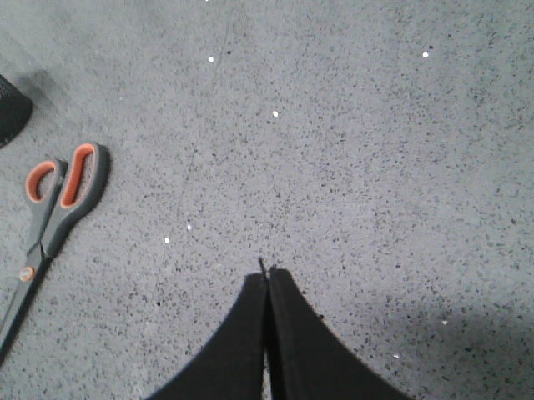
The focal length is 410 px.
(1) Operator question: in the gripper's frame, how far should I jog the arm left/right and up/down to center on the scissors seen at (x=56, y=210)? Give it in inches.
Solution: It's 6.5 in left and 2.2 in down.
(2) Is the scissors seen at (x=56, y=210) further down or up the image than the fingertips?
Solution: In the image, the scissors seen at (x=56, y=210) appears further up.
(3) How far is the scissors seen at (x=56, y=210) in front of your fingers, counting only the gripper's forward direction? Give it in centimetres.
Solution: Looks like 20.0 cm.
